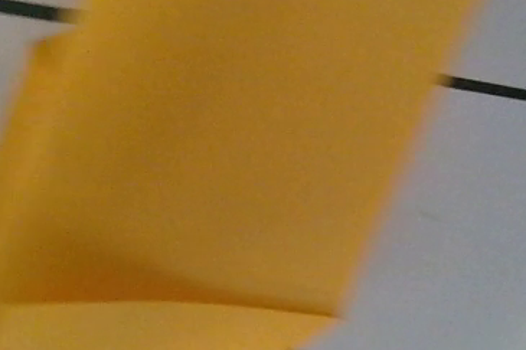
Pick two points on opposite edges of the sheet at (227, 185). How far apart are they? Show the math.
True size ≈ 10.2 cm
Edge pixels: (20, 94), (368, 248)
Size in the image = sqrt((368 - 20)^2 + (248 - 94)^2) = 381 px
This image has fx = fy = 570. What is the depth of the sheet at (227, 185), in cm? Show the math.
Distance from the camera = focal length * true size / size in the image = 570 * 10.2 / 381 = 15.3 cm
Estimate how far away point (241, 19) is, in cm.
15.4
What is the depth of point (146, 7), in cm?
14.5
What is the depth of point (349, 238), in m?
0.17
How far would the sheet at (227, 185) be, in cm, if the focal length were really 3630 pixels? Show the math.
Distance from the camera = focal length * true size / size in the image = 3630 * 10.2 / 381 = 97.2 cm
